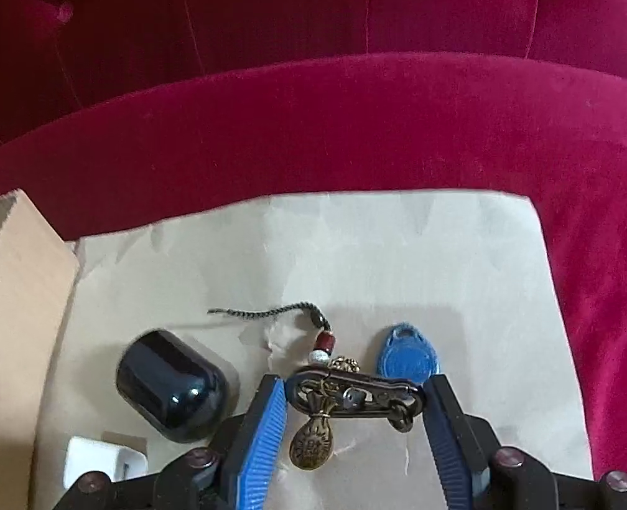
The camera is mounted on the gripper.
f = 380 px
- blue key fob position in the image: x=408, y=355
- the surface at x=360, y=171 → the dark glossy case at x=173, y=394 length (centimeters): 16
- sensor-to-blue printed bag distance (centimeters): No blue printed bag visible
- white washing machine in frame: No
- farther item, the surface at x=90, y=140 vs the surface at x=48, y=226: surface at x=90, y=140
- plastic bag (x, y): No plastic bag in view
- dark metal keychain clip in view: Yes
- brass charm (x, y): x=311, y=444
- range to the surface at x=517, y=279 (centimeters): 17
